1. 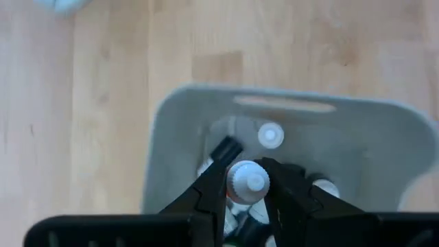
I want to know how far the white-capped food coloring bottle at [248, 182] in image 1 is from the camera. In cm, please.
8.0 cm
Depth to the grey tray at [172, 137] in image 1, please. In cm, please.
14.3 cm
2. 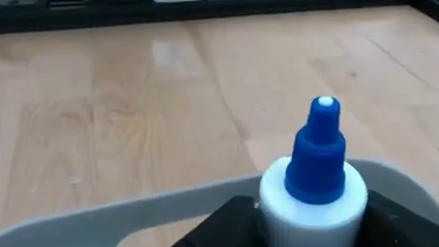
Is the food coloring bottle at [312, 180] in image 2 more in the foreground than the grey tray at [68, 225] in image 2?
Yes
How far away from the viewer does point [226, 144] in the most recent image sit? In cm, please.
26.0 cm
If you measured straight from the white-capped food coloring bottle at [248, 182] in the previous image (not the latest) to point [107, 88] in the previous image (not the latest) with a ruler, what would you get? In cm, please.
20.7 cm
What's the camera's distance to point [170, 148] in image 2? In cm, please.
25.7 cm
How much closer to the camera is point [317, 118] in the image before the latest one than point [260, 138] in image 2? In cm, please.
9.7 cm
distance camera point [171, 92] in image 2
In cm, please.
31.0 cm
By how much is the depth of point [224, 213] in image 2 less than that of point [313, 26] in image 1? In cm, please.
9.7 cm
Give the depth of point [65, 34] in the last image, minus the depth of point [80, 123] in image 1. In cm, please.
15.0 cm
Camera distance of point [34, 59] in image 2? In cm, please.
34.9 cm
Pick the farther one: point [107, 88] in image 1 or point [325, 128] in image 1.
Point [107, 88] in image 1
